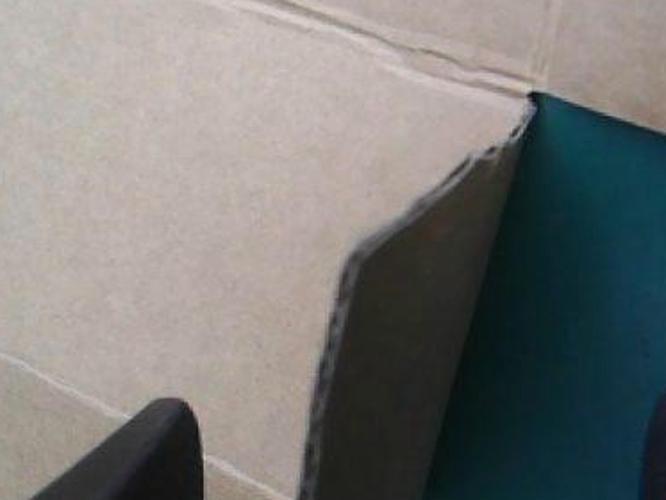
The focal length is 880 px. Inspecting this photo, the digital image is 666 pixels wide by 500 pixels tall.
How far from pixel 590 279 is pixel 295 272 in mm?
63

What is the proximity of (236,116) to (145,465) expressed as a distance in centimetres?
9.9

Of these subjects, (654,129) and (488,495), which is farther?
(488,495)

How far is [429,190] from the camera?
6.58 inches

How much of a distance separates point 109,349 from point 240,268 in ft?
0.165

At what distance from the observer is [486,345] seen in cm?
17.4

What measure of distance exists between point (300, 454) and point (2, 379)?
0.097 m

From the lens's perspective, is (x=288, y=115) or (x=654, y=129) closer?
(x=654, y=129)

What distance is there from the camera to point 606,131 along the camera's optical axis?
0.148 metres

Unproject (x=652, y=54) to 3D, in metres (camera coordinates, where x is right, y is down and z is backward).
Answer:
(0.052, -0.032, -0.139)

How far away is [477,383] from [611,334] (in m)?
0.031

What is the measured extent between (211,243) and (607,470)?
9.7cm

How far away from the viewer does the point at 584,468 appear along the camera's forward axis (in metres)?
0.170

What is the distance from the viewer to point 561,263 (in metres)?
0.160

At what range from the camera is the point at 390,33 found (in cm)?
16.2

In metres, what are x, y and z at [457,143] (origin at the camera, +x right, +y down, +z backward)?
(0.023, -0.020, -0.161)

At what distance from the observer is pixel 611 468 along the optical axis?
16.7 cm

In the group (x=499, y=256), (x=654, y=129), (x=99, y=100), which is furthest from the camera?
(x=99, y=100)

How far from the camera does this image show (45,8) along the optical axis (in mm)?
205

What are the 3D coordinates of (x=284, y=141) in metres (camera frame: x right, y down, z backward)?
(-0.010, -0.022, -0.182)

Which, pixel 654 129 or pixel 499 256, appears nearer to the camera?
pixel 654 129

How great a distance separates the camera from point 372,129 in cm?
17.0

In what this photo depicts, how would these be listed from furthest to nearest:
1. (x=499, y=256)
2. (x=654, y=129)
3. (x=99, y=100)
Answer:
(x=99, y=100) → (x=499, y=256) → (x=654, y=129)
